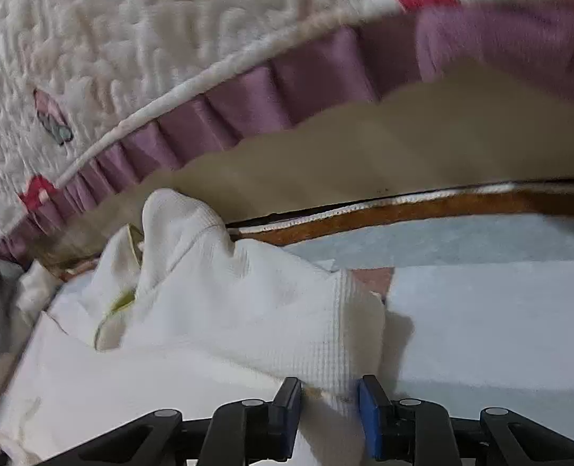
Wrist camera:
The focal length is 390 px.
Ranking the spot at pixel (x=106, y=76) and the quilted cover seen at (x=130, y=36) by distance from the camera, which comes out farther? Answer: the spot at pixel (x=106, y=76)
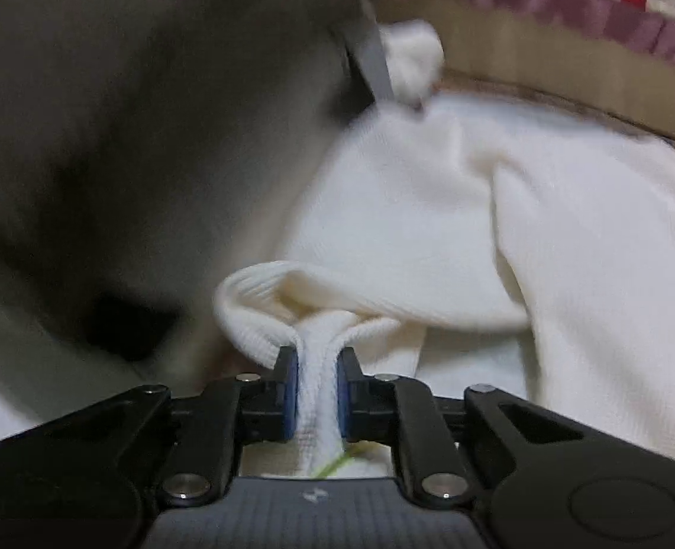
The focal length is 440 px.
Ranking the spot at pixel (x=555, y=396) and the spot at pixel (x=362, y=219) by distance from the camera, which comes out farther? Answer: the spot at pixel (x=362, y=219)
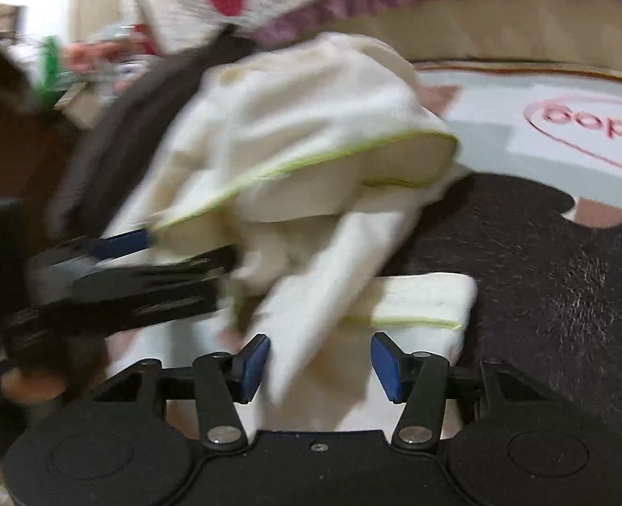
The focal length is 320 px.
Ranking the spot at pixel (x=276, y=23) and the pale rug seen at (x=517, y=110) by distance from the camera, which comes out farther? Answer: the spot at pixel (x=276, y=23)
